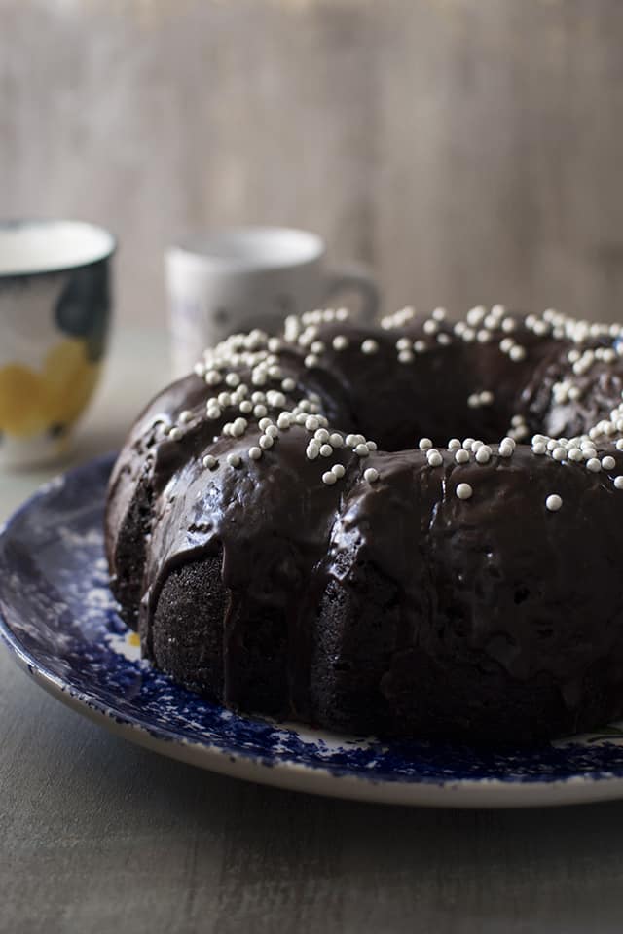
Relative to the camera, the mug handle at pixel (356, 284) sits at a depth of 0.94 m.
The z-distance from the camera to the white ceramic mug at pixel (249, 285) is 0.89 m.
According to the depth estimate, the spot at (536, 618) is 0.61 m from the camera.
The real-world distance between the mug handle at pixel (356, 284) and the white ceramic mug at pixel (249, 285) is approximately 0.07 m.
